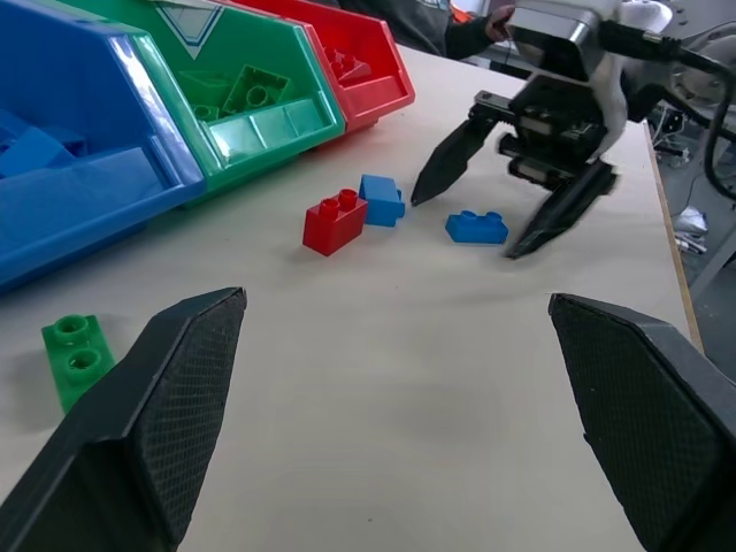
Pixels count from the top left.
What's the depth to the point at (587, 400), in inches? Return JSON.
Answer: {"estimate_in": 3.4}
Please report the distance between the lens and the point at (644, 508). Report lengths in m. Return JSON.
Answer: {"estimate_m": 0.069}
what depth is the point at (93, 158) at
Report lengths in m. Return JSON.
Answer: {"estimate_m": 0.169}
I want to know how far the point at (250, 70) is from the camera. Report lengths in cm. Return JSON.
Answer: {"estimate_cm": 30.2}
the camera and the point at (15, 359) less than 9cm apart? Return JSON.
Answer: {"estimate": false}
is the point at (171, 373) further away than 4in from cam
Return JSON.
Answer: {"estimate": false}
